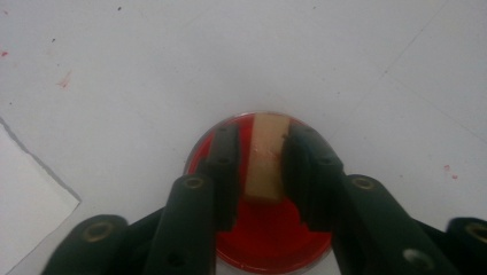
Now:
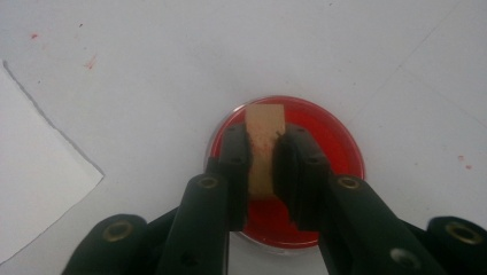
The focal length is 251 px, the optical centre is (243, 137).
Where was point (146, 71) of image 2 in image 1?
[122, 88]
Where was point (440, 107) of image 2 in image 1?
[426, 114]
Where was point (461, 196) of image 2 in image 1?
[446, 208]
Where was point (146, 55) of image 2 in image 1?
[122, 70]
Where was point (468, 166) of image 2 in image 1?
[453, 176]
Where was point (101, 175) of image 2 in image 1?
[77, 201]
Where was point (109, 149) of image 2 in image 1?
[85, 173]
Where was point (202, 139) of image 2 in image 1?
[181, 158]
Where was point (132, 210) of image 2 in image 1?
hidden
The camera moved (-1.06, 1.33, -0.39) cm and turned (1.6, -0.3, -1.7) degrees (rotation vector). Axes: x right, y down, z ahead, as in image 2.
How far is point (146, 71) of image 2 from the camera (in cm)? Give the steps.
Match in image 1: (122, 88)
Lens distortion: small
With the camera's turn undone = (122, 88) rotated by (-1.6, 0.3, 1.7) degrees = (126, 92)
Shift in y = 92 - 71 = 21 px
Pixels from centre = 92 - 137 = -45 px
Depth = (focal length * move down - pixels from centre * move ahead) / shift = (251 * 1.33 - (-45) * (-0.39)) / 21 = (333.83 - 17.55) / 21 = 316.28 / 21 = 15.1 cm
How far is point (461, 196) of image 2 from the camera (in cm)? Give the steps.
Match in image 1: (446, 208)
Lens distortion: small
With the camera's turn undone = (446, 208) rotated by (-1.6, 0.3, 1.7) degrees = (448, 222)
Shift in y = 222 - 196 = 26 px
Pixels from centre = 222 - 137 = 85 px
Depth = (focal length * move down - pixels from centre * move ahead) / shift = (251 * 1.33 - 85 * (-0.39)) / 26 = (333.83 - (-33.15)) / 26 = 366.98 / 26 = 14.1 cm
